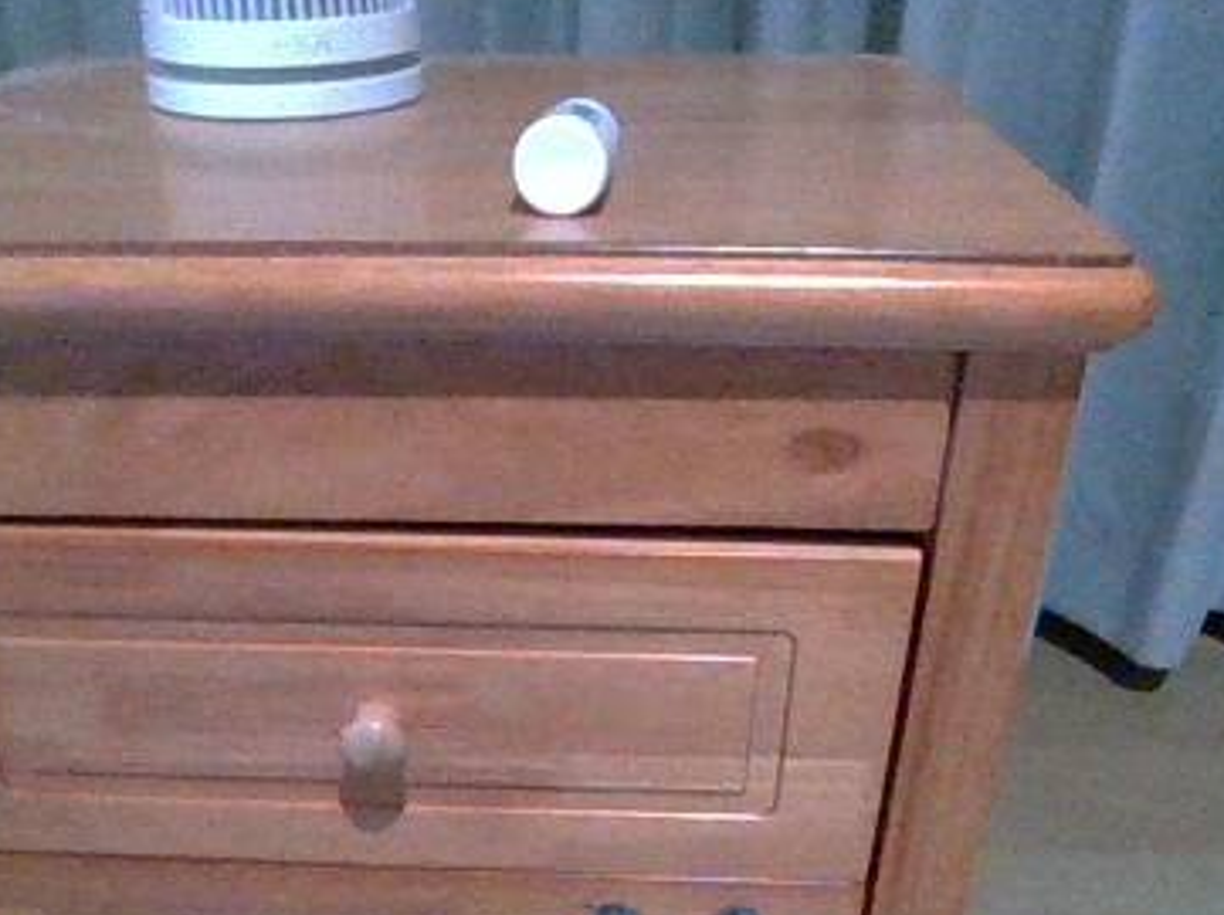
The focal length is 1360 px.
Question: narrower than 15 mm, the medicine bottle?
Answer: No

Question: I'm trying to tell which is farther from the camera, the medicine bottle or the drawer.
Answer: The drawer

